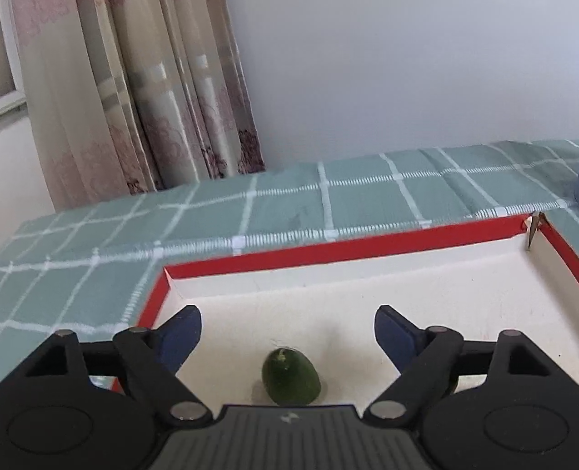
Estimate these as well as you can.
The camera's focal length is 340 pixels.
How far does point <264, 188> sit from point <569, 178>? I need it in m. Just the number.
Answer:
0.410
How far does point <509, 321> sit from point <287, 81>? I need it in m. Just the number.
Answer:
1.035
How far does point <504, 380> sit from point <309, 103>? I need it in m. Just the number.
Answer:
1.111
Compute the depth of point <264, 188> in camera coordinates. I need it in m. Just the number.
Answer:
0.425
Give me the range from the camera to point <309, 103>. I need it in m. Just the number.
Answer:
1.069
